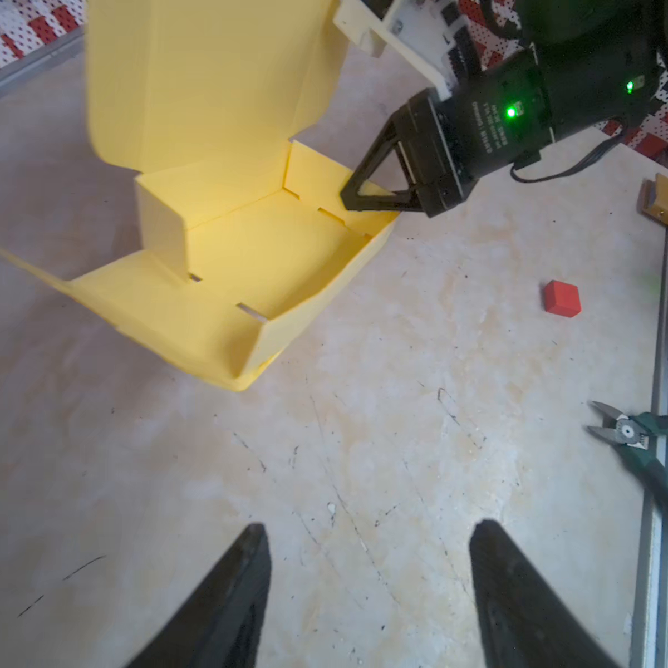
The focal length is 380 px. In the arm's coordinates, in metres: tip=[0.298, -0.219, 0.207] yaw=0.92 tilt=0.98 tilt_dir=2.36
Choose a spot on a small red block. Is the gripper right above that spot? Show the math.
Small red block: at (559, 293)
Spot straight below the gripper: (320, 547)
Gap right in the image ≈ 0.237 m
Gap up in the image ≈ 0.218 m
Image right, in the arm's axes = (cos(yaw), sin(yaw)) = (cos(0.92), sin(0.92)) = (0.606, 0.796)
Image up, in the arm's axes = (-sin(yaw), cos(yaw)) = (-0.796, 0.606)
Move = gap right * image right + gap up * image up = 0.237 * (0.606, 0.796) + 0.218 * (-0.796, 0.606) = (-0.030, 0.321) m
Target = tip + move = (0.298, -0.219) + (-0.030, 0.321) = (0.268, 0.102) m
Distance to move = sqrt((-0.030)^2 + 0.321^2) = 0.322 m
Lined up (within 0.02 m)? 0.322 >= 0.02, so no
